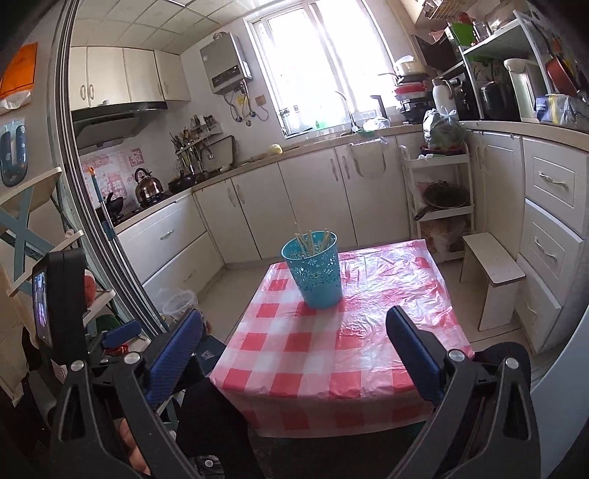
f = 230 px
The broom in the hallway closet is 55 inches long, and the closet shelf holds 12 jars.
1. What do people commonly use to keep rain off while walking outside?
An umbrella
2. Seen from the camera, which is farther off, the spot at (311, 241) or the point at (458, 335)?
the spot at (311, 241)
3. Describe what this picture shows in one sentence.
It shows a kitchen with white cabinets, a bright window and a table with a red and white checkered cover, seen between two dark gripper arms.
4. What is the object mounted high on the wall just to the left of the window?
It is a silver box-shaped appliance that looks like a water heater.
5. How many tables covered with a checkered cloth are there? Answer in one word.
One
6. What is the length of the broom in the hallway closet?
55 inches
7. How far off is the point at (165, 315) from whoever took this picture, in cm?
103.8 centimeters
